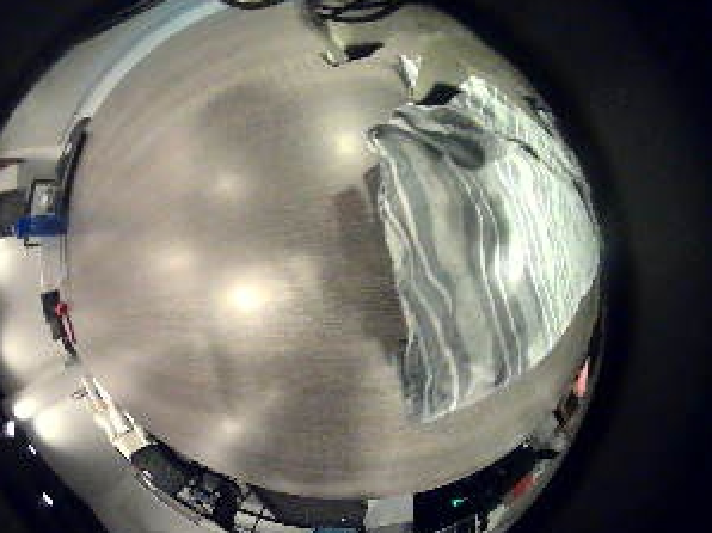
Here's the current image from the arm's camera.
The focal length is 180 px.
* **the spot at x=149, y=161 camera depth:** 4 in
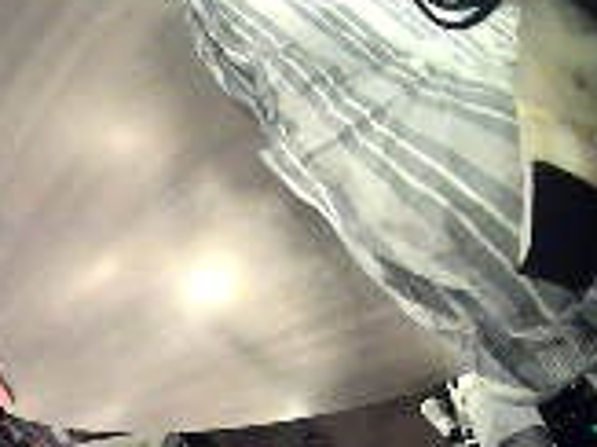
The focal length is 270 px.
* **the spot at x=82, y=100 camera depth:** 10 in
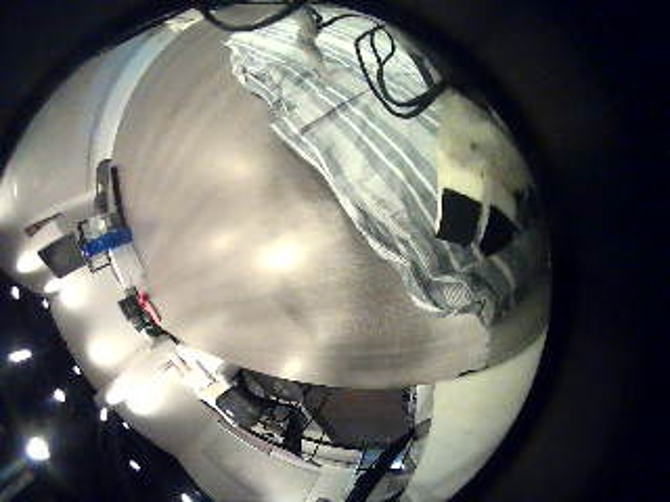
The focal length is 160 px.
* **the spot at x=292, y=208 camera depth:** 7 in
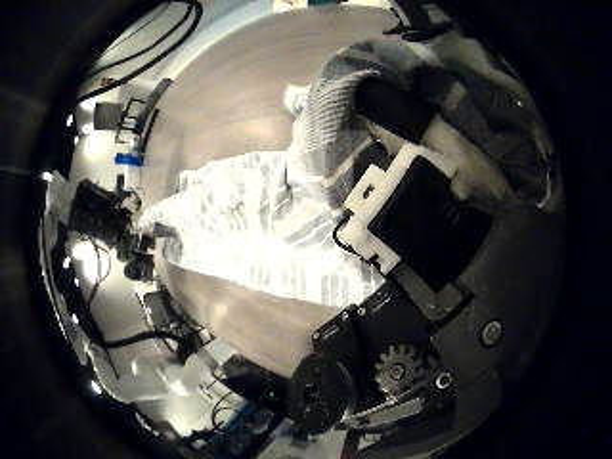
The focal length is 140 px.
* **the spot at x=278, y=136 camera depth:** 8 in
